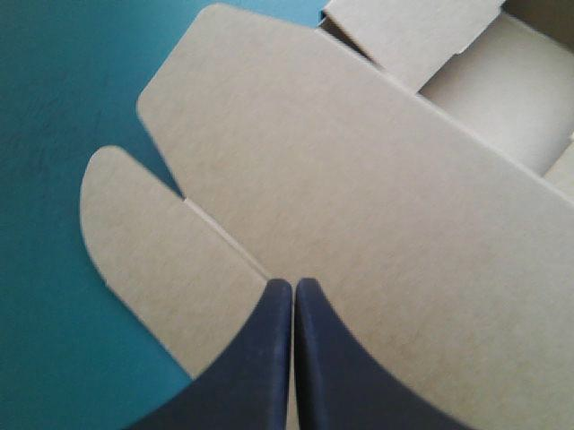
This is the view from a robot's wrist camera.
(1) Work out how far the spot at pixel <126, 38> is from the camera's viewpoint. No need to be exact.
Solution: About 49 cm from the camera.
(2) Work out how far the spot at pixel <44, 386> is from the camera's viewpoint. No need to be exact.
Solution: About 35 cm from the camera.
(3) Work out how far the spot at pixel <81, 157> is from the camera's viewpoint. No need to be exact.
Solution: About 44 cm from the camera.
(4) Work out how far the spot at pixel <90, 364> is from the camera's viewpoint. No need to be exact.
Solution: About 35 cm from the camera.
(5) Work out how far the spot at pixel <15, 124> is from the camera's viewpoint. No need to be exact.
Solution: About 46 cm from the camera.
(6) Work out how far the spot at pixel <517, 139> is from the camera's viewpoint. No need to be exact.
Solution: About 39 cm from the camera.
